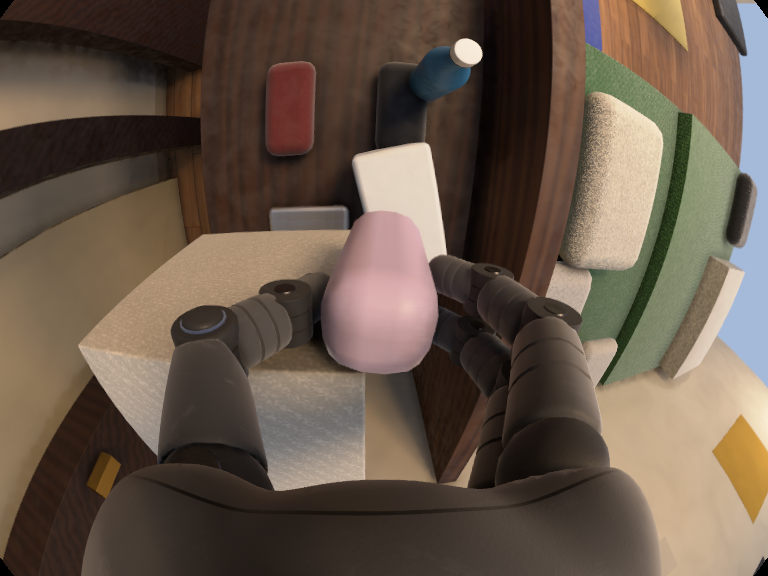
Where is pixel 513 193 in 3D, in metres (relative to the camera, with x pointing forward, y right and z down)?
(0.433, 0.223, -0.163)

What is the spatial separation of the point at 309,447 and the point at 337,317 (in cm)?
11.0

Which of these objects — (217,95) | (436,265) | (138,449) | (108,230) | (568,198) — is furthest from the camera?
(108,230)

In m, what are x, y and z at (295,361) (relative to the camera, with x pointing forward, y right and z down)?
(0.129, -0.043, 0.035)

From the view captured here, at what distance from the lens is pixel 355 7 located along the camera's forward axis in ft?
1.114

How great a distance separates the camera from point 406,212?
42.3 cm

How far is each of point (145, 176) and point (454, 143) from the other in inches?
47.25

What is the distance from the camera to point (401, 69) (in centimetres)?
37.6

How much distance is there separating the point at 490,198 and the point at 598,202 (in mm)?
380

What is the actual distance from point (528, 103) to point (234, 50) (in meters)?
0.544

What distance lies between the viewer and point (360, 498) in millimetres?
28

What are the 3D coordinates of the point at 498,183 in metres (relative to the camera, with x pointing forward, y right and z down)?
(0.483, 0.218, -0.199)

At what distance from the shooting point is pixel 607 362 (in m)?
0.845

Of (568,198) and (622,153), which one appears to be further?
(622,153)

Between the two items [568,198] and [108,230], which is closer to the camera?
[568,198]

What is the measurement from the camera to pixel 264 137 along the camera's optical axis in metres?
0.452

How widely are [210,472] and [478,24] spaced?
2.226 ft

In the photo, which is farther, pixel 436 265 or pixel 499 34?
pixel 499 34

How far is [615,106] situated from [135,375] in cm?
99.5

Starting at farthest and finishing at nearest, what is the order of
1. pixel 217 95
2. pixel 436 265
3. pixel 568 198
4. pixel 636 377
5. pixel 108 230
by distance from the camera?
pixel 636 377, pixel 108 230, pixel 217 95, pixel 568 198, pixel 436 265

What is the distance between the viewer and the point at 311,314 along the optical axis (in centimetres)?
12.6

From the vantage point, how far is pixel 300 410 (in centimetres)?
13.6

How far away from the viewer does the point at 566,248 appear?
0.703 meters
